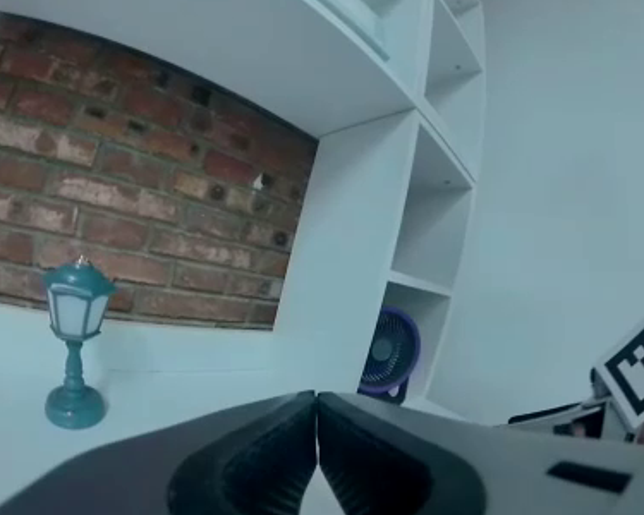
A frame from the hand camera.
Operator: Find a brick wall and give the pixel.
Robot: (x=110, y=199)
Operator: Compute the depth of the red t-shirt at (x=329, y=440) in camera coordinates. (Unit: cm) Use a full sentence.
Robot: I'd need a view that shows the red t-shirt, and this one doesn't.
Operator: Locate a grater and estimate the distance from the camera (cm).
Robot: This photo doesn't show any grater.
